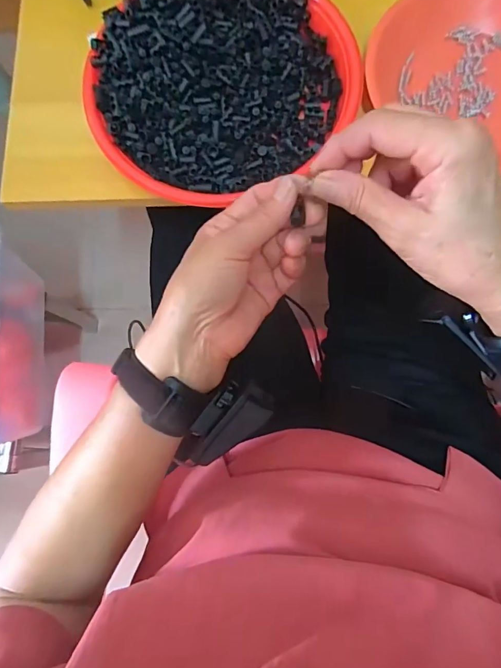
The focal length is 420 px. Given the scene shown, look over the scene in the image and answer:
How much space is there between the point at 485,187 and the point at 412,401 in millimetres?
237

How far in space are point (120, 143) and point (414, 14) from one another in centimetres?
29.3

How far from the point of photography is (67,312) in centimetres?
90.7

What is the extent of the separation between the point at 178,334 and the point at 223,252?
0.055m

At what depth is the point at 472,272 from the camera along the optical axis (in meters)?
0.207

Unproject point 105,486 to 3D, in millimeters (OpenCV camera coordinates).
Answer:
(-92, 97, 266)

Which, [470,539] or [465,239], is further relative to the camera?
[470,539]

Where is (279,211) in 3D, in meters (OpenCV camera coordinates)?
(0.018, -0.074, 0.254)

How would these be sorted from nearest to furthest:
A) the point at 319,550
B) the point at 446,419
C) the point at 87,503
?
the point at 319,550, the point at 87,503, the point at 446,419

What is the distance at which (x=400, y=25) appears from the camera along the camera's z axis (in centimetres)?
38.2

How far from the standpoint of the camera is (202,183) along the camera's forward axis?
363 millimetres

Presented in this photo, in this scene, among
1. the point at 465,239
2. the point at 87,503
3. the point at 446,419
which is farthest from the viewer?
the point at 446,419

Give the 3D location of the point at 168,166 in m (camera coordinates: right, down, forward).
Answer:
(-0.070, -0.143, 0.367)

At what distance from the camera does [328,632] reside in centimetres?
19.7

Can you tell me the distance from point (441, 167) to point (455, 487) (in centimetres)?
22.8

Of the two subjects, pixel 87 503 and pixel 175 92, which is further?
pixel 175 92

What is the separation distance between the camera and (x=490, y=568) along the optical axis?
25.8 centimetres

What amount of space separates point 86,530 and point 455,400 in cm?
31.5

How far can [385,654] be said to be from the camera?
0.191 m

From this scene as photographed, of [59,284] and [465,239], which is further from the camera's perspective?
[59,284]

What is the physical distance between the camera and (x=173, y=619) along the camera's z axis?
0.210m

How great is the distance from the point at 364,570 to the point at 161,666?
114 mm

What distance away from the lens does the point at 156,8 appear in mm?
389
